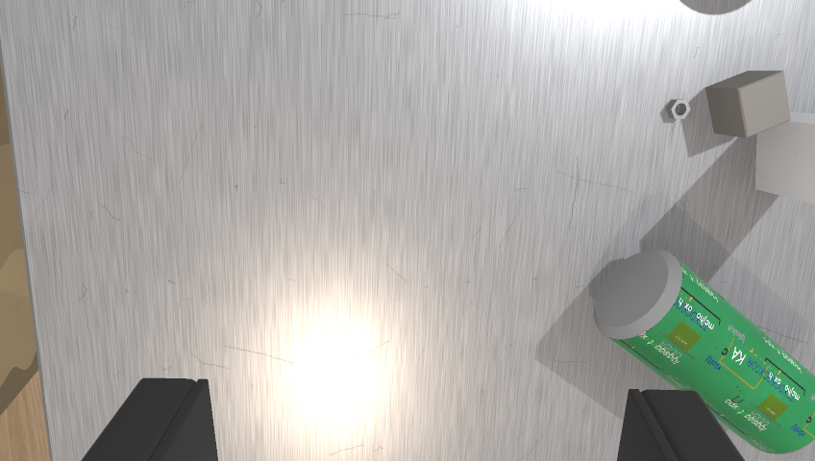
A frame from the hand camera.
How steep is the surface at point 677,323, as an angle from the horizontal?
1°.
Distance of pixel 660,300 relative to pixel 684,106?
10cm.
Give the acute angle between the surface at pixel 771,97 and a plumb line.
90°.
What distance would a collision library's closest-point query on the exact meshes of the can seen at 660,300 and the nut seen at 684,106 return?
7cm.
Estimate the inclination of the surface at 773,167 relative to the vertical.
0°.
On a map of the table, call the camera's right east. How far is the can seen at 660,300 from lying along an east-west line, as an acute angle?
38°.
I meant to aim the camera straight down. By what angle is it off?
18°.
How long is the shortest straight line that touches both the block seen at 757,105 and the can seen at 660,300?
7cm.
